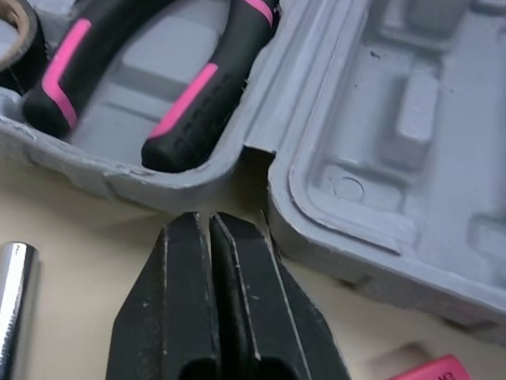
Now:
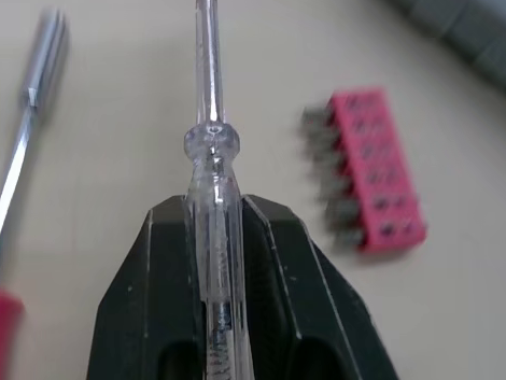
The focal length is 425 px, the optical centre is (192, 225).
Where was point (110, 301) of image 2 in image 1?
on the gripper
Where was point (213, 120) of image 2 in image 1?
hidden
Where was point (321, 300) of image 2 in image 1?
on the gripper
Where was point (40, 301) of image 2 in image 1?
out of view
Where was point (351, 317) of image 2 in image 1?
on the gripper
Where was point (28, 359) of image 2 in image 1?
out of view
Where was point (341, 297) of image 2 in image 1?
on the gripper
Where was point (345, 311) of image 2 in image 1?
on the gripper
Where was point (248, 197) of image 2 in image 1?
on the gripper
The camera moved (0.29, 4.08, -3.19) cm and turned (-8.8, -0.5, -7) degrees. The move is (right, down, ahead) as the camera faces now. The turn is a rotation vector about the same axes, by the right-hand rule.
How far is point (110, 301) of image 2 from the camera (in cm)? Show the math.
Same point in image 1: it moves with the camera, so can't triangulate
Depth ≈ 6.4 cm
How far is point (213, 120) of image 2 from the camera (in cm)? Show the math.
Same point in image 1: hidden, so can't triangulate
Depth ≈ 10.9 cm
